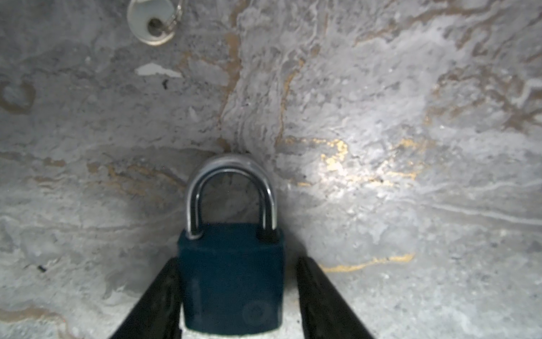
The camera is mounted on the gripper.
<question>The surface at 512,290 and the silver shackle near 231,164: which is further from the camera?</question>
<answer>the surface at 512,290</answer>
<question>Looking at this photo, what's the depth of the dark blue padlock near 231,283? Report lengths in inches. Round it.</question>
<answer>3 in</answer>
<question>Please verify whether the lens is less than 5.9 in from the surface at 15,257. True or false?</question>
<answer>true</answer>
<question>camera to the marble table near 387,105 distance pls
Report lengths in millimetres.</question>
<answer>83 mm</answer>
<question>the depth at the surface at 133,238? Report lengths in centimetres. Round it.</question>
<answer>9 cm</answer>
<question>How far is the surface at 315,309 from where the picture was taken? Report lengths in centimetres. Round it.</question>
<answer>9 cm</answer>
